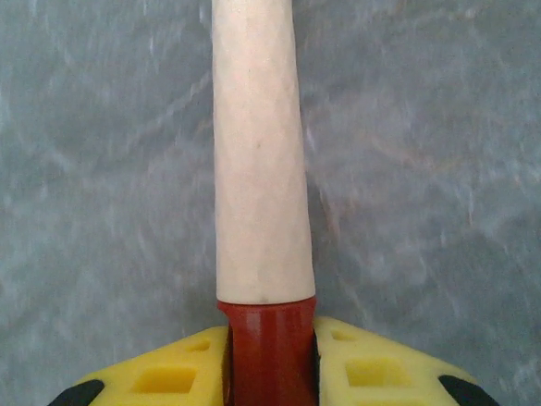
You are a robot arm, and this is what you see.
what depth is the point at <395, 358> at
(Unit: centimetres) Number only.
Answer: 6.7
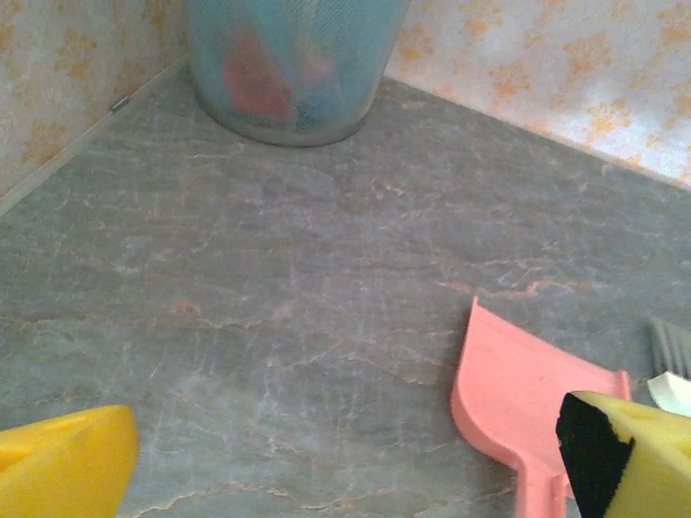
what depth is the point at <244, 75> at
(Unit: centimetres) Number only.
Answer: 39.5
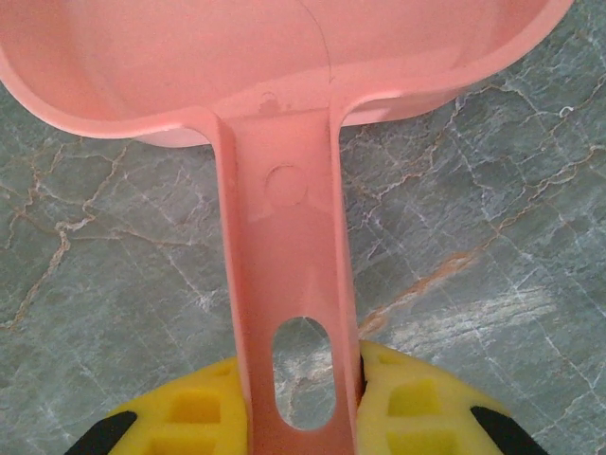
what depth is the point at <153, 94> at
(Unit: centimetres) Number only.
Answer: 11.8
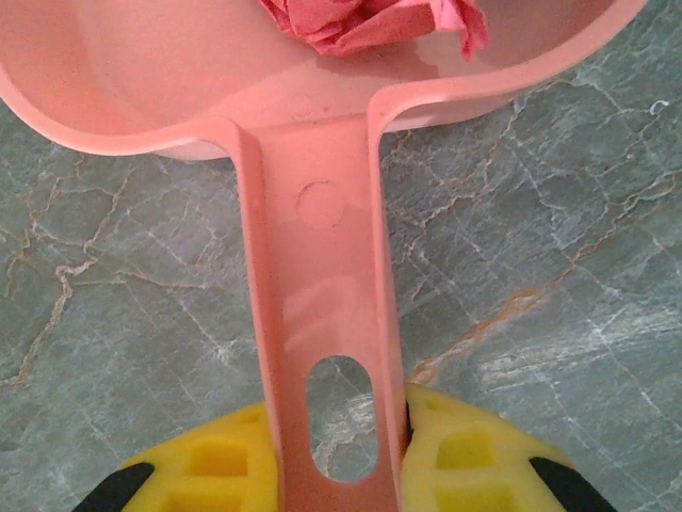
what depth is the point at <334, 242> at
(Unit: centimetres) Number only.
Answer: 8.0
